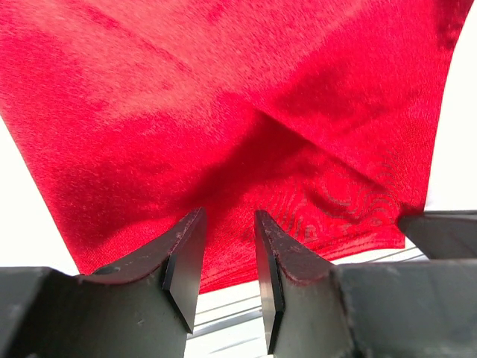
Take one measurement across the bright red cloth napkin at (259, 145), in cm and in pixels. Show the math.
Physical size ≈ 25.1 cm
Edges: (18, 145), (432, 145)
Apparent size = 432 - 18 = 414 px
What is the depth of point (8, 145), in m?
0.142
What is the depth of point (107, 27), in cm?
13.2
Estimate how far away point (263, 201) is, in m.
0.190
